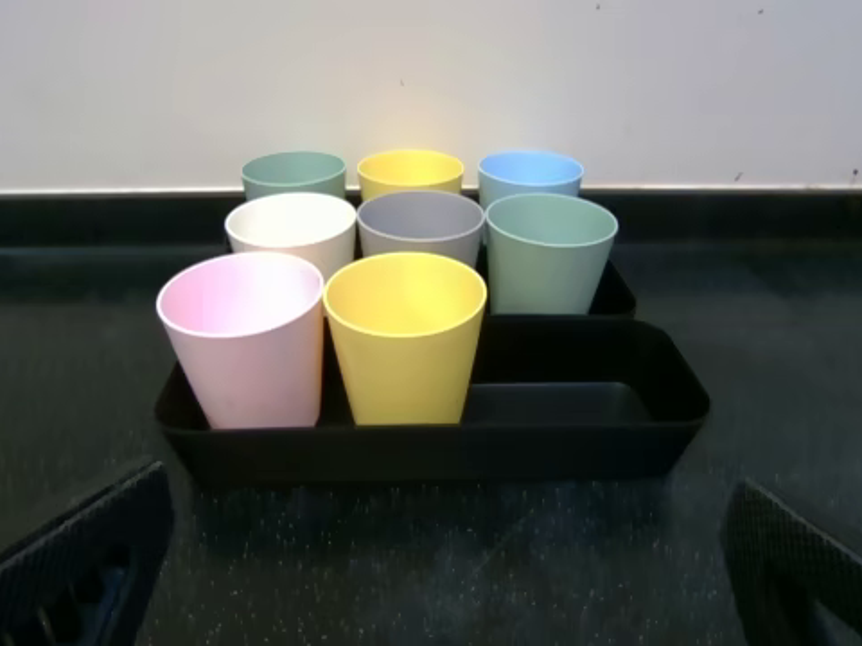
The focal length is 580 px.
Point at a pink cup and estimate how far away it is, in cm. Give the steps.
Position in the image: (239, 304)
Endpoints: (239, 255), (239, 427)
Apparent size = 427 - 255 = 172 px
Physical size ≈ 8.7 cm
Distance from the camera = focal length · physical size / apparent size = 580 · 8.7 / 172 = 29.3 cm
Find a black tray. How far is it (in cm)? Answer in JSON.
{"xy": [586, 406], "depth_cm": 33.3}
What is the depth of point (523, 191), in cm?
38.1
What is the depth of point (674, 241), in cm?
50.4
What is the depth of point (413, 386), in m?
0.260
